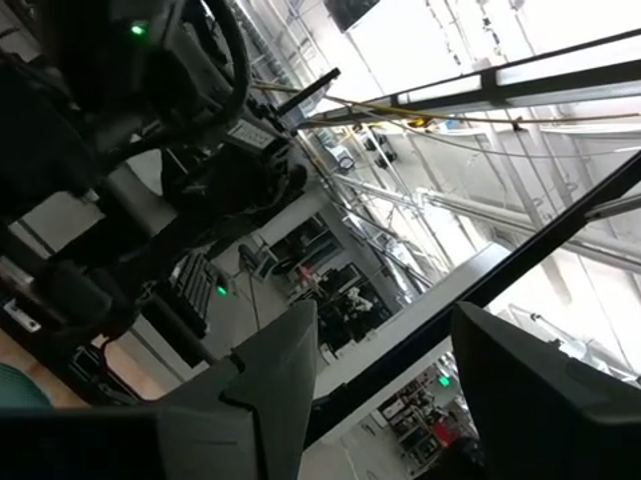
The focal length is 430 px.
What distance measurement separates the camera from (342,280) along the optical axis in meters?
5.36

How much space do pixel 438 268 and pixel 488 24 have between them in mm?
3061

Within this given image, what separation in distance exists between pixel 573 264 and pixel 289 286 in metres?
3.15

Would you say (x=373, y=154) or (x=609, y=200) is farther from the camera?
(x=373, y=154)

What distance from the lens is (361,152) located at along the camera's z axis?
17.558 feet

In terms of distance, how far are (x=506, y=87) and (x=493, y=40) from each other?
1082mm

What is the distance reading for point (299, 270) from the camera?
5385 mm

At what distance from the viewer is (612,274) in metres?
3.18

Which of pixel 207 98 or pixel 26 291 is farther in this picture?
pixel 207 98

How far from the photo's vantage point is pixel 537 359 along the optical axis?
0.232 feet

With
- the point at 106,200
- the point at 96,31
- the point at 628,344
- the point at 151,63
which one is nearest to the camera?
the point at 96,31

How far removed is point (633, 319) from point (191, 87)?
3.89 m

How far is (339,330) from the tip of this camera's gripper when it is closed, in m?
5.38

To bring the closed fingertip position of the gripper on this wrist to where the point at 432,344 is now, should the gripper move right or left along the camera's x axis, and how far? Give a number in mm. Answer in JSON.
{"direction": "right", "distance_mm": 170}

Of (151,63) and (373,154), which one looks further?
(373,154)

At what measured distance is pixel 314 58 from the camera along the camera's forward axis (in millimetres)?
4824

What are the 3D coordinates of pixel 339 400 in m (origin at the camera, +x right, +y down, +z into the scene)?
(0.033, 0.265, 0.708)

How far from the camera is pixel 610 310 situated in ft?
11.07

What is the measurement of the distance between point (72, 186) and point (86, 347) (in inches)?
22.31

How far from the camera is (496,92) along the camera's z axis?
6.529 feet

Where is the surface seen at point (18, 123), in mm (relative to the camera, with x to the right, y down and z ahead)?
(-119, -46, 178)

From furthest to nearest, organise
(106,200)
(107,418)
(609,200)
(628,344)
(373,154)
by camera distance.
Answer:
(373,154)
(628,344)
(106,200)
(609,200)
(107,418)

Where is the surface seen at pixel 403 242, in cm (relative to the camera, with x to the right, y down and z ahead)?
(103.9, 2.5, 531.1)

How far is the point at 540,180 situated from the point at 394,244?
2318 millimetres

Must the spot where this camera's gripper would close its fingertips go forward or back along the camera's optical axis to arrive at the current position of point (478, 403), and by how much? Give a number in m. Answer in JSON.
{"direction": "back", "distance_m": 0.023}

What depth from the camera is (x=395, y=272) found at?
5.38m

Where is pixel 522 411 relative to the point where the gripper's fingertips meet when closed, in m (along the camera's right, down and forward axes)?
(0.016, 0.008, -0.040)
